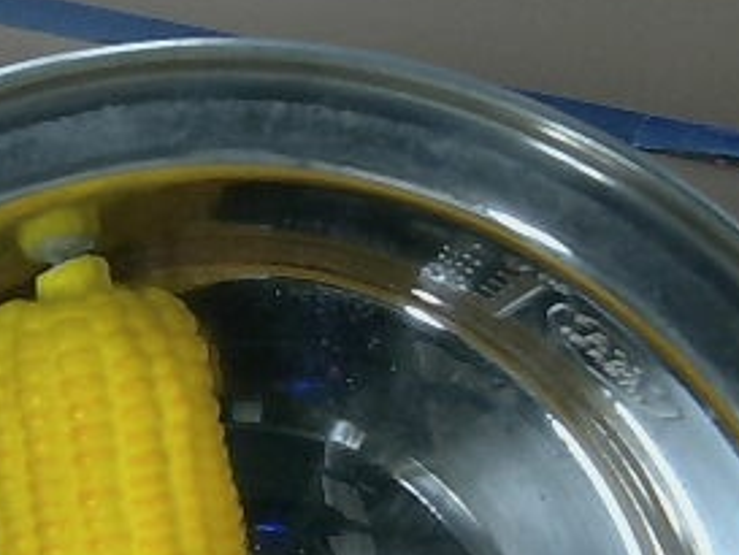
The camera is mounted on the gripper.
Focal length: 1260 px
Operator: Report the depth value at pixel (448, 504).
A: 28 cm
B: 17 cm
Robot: A
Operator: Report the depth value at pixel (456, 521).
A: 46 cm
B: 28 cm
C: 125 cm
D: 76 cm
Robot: B
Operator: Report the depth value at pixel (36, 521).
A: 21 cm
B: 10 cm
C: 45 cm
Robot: A
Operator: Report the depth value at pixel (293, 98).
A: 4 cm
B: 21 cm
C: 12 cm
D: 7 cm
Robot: B
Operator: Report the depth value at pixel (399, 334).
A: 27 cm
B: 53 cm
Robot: A
